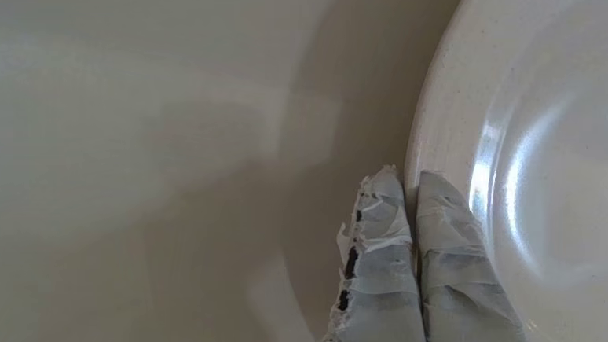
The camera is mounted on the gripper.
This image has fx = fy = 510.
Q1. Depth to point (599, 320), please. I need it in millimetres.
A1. approx. 180 mm

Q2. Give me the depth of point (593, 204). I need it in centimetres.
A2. approx. 17.8 cm

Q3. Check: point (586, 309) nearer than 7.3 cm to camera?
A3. no

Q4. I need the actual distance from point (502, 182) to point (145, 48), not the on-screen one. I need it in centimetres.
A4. approx. 11.6 cm

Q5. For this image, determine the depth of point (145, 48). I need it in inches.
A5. approx. 5.2 in

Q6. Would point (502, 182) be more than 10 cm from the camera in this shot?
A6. yes

